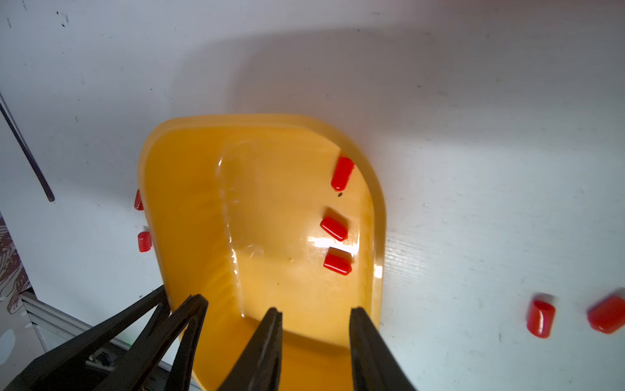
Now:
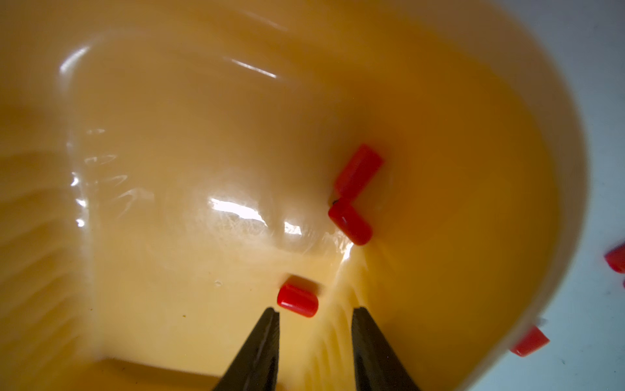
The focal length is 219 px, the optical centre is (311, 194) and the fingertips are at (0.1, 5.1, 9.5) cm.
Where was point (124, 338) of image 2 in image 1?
[253, 306]
